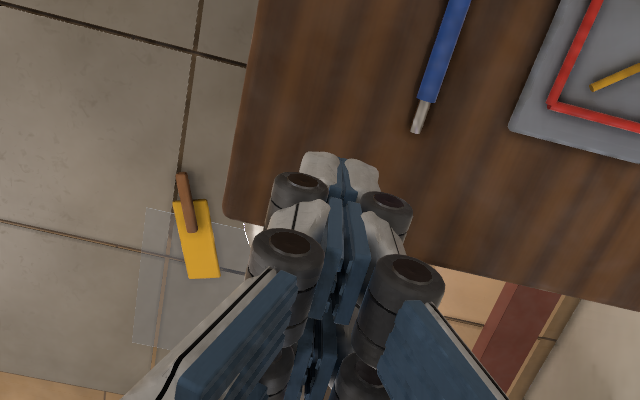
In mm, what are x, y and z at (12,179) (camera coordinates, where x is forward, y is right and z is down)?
(1292, -849, -57)

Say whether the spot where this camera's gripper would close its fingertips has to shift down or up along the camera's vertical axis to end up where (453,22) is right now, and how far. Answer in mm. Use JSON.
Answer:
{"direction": "up", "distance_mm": 147}

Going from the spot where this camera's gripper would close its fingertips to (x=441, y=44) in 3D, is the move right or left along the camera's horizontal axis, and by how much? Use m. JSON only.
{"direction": "right", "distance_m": 0.092}

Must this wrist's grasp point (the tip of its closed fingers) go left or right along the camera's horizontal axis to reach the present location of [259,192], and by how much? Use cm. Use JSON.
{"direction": "left", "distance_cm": 5.7}

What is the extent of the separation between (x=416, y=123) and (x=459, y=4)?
0.094m

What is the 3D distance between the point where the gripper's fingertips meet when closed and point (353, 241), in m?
0.045

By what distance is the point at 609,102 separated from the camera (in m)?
0.380

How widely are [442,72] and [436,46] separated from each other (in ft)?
0.067

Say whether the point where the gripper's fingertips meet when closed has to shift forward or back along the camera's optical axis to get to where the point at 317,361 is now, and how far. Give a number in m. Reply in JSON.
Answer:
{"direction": "back", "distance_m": 0.037}

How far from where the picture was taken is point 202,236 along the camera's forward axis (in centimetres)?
134.6

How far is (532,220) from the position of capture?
43.6 cm

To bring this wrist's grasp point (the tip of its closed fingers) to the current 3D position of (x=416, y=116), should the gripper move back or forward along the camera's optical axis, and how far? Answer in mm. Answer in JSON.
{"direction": "forward", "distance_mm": 237}

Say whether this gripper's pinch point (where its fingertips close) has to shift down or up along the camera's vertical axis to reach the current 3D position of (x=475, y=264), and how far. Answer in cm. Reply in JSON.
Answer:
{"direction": "down", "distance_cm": 4.9}

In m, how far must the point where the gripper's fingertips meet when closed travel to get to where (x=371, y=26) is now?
0.269

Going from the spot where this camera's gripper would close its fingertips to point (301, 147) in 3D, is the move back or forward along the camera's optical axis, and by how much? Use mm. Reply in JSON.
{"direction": "forward", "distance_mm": 262}

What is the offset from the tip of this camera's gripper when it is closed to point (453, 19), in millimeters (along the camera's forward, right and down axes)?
(202, 99, -149)

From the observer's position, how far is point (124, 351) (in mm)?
1540

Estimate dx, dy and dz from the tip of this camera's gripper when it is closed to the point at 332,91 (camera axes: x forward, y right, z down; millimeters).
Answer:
(241, 9, -104)

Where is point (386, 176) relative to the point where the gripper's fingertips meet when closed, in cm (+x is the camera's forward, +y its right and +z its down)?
(27.2, 5.8, -3.5)
